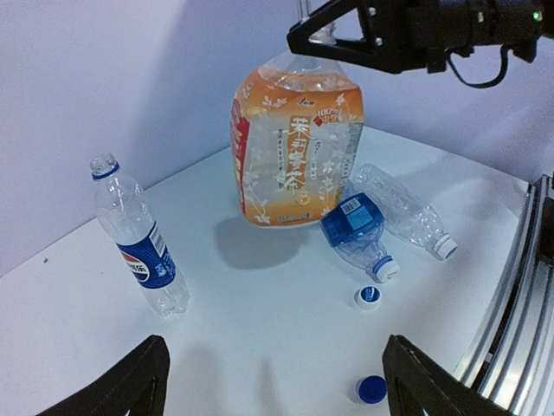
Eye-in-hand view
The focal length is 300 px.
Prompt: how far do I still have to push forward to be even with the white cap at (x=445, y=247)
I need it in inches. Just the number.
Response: 10.1

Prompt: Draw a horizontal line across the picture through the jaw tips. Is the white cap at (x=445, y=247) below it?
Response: no

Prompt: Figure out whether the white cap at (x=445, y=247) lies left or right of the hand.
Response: right

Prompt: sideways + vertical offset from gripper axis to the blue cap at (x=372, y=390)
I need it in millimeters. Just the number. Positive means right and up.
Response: [+101, -197]

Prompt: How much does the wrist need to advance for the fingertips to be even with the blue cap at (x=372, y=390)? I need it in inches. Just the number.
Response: 3.5

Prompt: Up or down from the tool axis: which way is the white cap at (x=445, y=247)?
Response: down

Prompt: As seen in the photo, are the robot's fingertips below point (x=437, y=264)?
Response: yes

